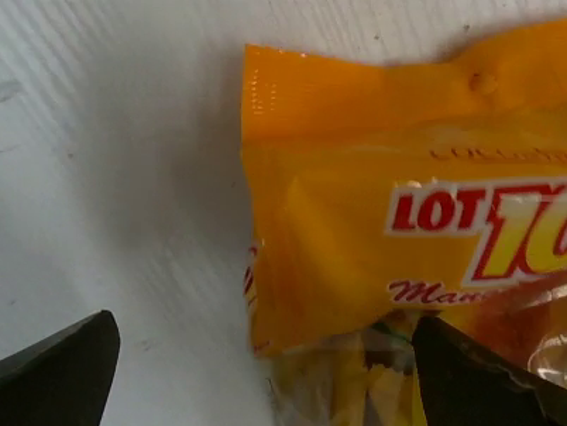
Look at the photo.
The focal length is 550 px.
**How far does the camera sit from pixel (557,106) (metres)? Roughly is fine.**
0.14

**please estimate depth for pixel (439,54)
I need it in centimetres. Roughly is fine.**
17

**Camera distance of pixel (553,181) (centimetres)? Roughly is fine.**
12

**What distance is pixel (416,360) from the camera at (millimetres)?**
139

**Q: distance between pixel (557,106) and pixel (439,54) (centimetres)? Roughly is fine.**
4

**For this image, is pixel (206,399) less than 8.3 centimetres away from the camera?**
no

